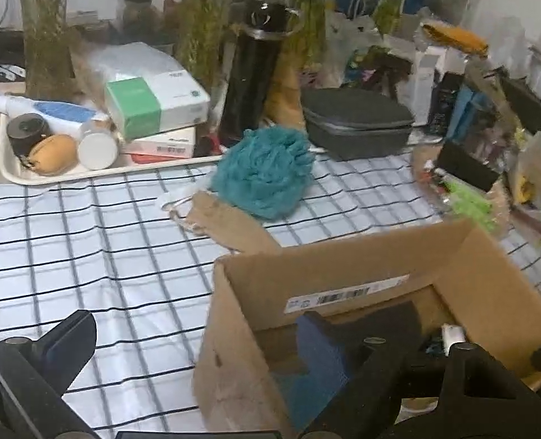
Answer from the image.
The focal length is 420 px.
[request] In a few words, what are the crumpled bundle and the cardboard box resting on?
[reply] A table with a checked cloth
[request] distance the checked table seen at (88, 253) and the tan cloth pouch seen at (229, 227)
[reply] About 7 inches
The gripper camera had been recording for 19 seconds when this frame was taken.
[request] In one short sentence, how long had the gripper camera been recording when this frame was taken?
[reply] It had been recording for 19 seconds.
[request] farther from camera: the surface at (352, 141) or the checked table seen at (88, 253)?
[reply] The surface at (352, 141)
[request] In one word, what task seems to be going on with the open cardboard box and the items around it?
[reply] Packing
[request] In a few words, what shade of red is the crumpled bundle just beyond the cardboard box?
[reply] It's teal, not red.
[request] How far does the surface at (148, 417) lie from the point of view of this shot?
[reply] About 12 inches
